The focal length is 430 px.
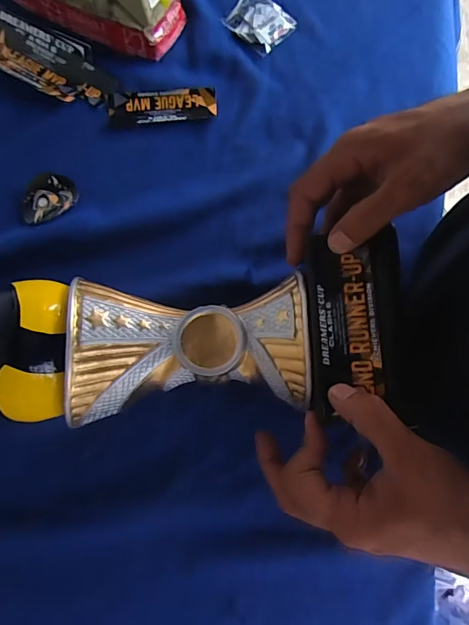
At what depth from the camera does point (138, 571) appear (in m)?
0.398

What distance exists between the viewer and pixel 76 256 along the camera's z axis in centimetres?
45.3

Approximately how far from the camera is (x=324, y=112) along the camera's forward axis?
48.6 cm

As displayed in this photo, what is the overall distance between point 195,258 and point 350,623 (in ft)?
1.231

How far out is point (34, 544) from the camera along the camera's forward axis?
39.4 centimetres

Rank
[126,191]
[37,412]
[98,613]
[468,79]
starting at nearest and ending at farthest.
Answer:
[37,412] → [98,613] → [126,191] → [468,79]

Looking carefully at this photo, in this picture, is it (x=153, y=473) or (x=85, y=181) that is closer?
(x=153, y=473)

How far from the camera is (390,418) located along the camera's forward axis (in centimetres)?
26.0

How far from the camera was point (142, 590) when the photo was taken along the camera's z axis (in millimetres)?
398

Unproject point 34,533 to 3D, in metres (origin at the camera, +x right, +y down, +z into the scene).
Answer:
(-0.185, 0.205, 0.395)

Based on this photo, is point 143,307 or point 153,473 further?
point 153,473

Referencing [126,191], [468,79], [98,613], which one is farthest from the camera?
[468,79]

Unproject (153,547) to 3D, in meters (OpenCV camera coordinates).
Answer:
(-0.076, 0.220, 0.400)

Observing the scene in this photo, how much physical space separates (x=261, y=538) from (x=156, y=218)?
0.340 metres

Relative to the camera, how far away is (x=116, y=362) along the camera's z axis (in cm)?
33.8

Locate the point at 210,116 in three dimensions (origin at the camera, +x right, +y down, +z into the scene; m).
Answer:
(-0.028, -0.224, 0.488)

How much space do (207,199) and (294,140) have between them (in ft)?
0.398

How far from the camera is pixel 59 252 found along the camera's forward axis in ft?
1.486

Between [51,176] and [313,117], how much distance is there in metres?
0.302

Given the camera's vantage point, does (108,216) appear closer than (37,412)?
No

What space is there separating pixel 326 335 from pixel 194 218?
225 millimetres

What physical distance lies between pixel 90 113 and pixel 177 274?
0.735ft

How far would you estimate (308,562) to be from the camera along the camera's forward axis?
0.399 m
